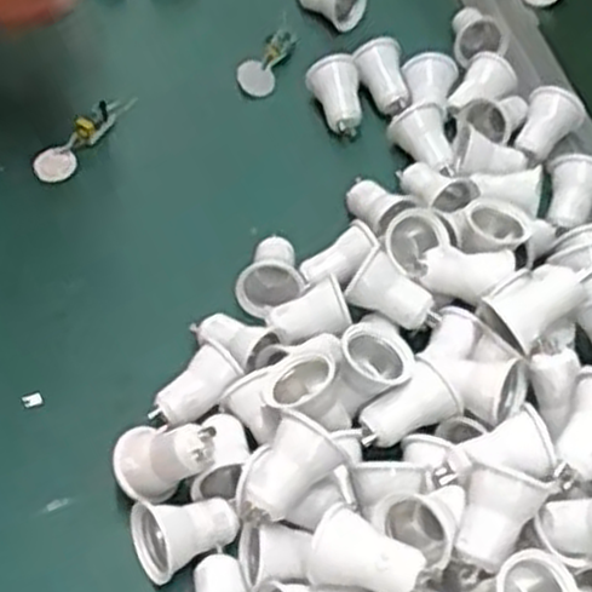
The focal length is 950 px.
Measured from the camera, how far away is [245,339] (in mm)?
452

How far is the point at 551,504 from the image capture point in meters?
0.388

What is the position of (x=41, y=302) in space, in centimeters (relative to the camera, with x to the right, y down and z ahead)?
(-13.4, 0.3, 49.3)

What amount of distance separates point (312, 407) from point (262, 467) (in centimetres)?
4.4

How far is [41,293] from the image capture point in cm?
49.7

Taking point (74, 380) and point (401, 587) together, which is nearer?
point (401, 587)

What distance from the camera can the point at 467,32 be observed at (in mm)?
646

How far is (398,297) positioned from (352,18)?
0.944 ft

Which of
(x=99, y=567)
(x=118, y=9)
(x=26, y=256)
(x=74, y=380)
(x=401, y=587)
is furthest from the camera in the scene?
(x=118, y=9)

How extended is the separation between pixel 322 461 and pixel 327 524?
2.8 centimetres

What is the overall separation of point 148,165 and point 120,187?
0.078ft

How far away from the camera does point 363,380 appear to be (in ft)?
1.430

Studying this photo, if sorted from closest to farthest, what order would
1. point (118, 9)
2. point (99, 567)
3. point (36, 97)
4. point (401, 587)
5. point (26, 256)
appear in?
point (401, 587) → point (99, 567) → point (26, 256) → point (36, 97) → point (118, 9)

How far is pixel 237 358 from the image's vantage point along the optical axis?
17.63 inches

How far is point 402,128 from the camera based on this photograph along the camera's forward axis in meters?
0.580

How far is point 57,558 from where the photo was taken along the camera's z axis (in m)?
0.401

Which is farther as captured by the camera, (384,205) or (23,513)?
(384,205)

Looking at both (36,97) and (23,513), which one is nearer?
(23,513)

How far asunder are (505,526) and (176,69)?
15.43 inches

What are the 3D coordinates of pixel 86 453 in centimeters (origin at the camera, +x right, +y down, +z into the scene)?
(-9.6, 7.2, 42.9)

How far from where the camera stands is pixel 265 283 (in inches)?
19.38

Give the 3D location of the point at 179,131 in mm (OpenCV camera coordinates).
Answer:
(-72, -101, 594)

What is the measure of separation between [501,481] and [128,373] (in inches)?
7.72
